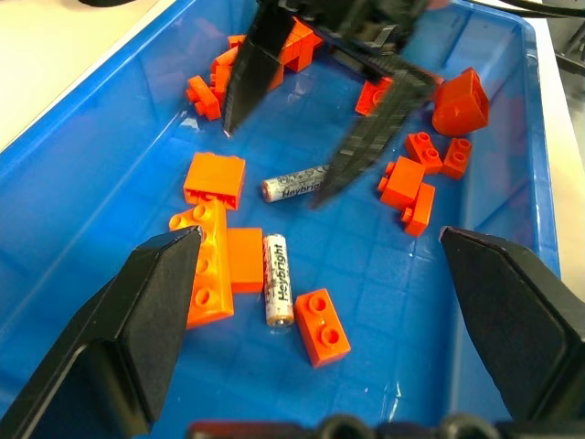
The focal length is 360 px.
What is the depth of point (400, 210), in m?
0.214
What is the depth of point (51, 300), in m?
0.162
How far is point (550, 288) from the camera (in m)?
0.065
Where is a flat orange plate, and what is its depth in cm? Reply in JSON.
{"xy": [245, 259], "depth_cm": 17.2}
